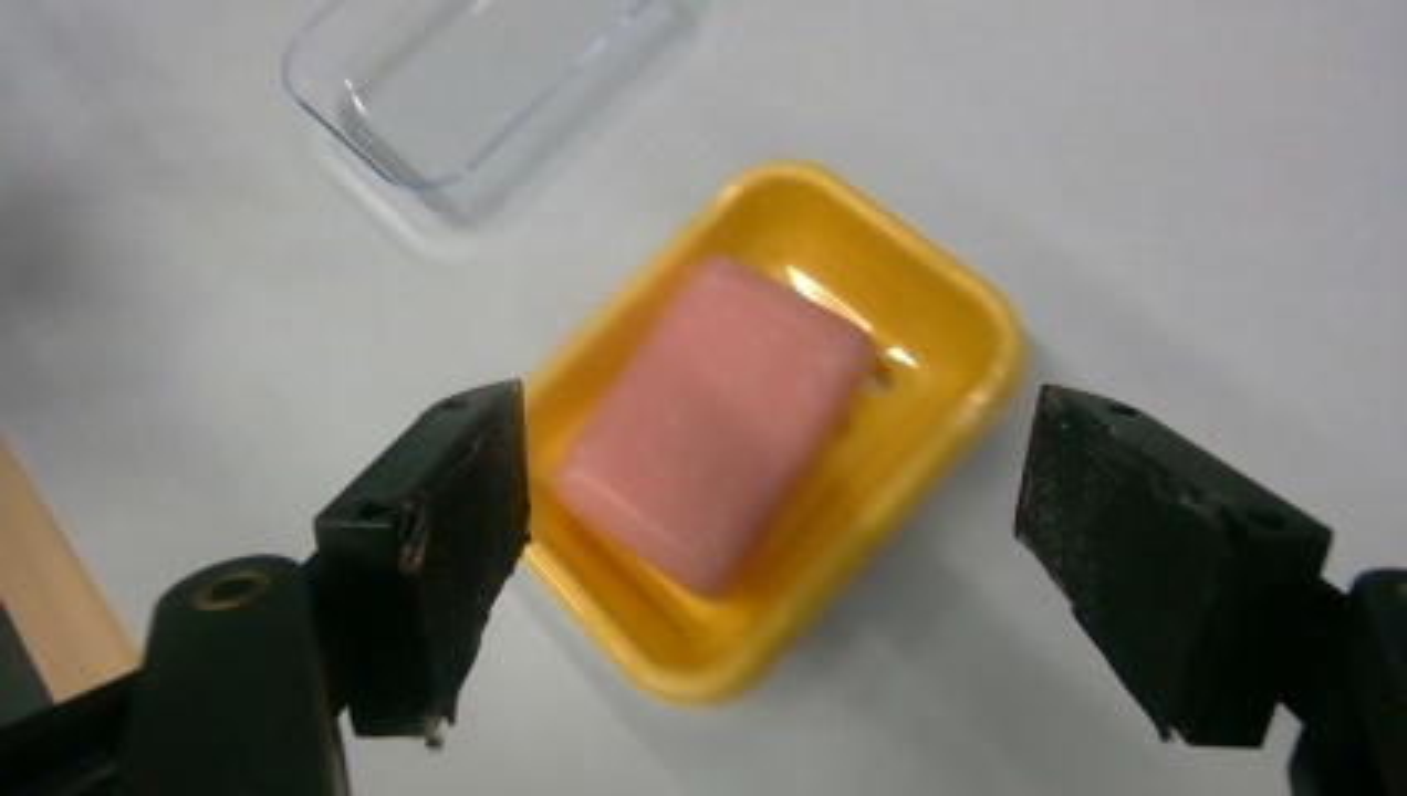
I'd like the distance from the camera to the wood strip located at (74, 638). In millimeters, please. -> about 224 millimeters
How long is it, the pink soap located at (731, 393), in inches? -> about 2.9 inches
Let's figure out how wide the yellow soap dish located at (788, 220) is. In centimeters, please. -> about 9.2 centimeters
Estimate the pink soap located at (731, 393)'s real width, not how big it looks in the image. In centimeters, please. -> about 5.0 centimeters
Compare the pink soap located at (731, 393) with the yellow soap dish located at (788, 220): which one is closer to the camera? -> the pink soap
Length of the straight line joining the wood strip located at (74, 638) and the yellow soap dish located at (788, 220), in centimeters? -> about 25.5 centimeters
